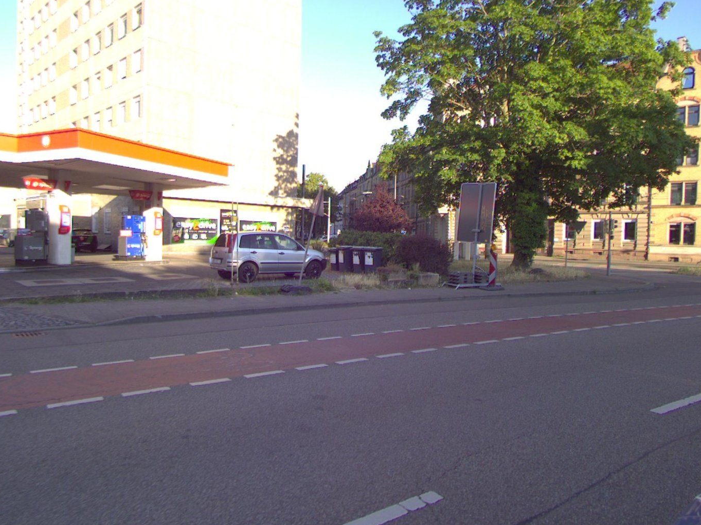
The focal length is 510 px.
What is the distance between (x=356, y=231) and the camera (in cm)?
2311

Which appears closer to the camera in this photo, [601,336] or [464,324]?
[601,336]

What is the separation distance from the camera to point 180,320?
9.99 m

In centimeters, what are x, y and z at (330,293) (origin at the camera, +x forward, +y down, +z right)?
(1415, 82, -57)

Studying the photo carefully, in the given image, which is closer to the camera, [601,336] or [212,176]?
[601,336]

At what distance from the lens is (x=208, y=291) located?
12738 mm

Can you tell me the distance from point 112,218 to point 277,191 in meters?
11.8

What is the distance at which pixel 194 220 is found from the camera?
1283 inches

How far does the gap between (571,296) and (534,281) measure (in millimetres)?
3701

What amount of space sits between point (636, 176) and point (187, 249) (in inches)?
969

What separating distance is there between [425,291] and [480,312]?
378 centimetres

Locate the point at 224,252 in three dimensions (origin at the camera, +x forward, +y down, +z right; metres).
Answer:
(15.14, -0.28, -3.82)

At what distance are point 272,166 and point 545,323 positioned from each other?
29.5 m

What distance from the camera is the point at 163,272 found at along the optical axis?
18.0 m

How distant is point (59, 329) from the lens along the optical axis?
887 cm

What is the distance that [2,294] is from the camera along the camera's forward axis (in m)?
11.6

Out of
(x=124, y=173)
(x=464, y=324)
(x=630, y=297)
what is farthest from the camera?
(x=124, y=173)

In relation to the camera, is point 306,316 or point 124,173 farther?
point 124,173

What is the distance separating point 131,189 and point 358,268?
10637 mm

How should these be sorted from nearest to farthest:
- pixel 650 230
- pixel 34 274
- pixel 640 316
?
pixel 640 316, pixel 34 274, pixel 650 230

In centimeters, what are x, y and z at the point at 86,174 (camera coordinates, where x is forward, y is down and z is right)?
(2032, -352, -1105)

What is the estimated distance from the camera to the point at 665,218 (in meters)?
49.9

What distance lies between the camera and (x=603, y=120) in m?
21.2
